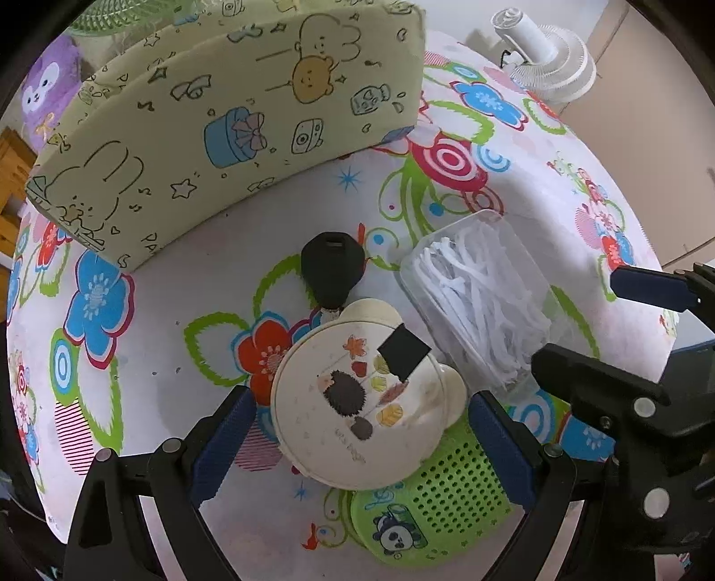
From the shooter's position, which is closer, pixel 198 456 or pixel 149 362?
pixel 198 456

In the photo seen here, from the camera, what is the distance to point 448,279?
11.6 cm

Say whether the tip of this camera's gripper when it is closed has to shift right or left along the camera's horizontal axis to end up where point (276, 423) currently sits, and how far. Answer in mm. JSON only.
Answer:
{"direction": "left", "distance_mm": 34}

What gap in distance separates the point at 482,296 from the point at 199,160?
14.1 centimetres

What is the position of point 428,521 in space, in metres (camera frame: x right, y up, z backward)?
(0.033, -0.100, -0.100)

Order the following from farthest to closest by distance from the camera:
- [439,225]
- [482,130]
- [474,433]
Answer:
1. [482,130]
2. [439,225]
3. [474,433]

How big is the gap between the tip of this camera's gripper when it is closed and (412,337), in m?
0.036

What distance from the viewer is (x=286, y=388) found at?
10.7 cm

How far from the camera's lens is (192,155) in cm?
8.7

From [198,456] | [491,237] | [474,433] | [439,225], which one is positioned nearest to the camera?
[198,456]

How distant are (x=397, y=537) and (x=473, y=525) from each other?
3.9 cm

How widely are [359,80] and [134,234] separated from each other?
13.5 centimetres

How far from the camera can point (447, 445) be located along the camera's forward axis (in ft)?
0.362

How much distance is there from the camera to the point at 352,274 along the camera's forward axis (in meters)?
0.132

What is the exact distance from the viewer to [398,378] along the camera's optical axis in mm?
110

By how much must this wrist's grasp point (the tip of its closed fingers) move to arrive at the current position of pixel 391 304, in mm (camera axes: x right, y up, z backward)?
(15, 39, -1)

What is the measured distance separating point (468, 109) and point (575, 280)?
0.555ft

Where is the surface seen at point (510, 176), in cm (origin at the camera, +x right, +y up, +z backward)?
(11.0, 10.0, -16.2)

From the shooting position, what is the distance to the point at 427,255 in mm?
119

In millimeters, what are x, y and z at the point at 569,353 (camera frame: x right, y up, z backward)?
(70, -14, -72)

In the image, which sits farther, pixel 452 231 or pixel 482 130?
pixel 482 130

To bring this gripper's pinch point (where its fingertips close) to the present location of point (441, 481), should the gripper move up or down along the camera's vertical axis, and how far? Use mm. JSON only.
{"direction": "down", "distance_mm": 43}

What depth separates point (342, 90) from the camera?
9.7 cm

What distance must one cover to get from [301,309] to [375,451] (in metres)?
0.072

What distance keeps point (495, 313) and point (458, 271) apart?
25 mm

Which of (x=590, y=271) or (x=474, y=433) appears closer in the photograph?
(x=474, y=433)

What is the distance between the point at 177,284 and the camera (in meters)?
0.126
